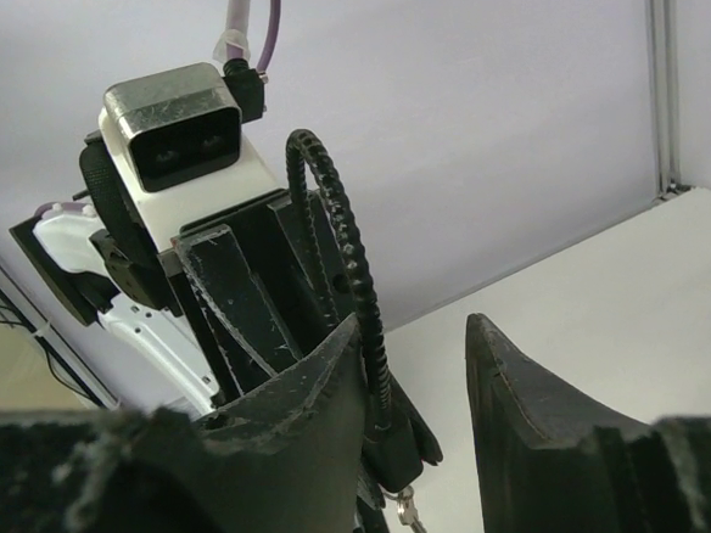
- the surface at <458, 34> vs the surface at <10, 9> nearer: the surface at <10, 9>
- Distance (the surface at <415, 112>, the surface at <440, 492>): 512mm
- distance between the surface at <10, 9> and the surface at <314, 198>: 582mm
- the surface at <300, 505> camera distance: 72mm
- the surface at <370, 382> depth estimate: 156mm
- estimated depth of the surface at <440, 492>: 566mm
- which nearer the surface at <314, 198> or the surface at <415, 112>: the surface at <314, 198>
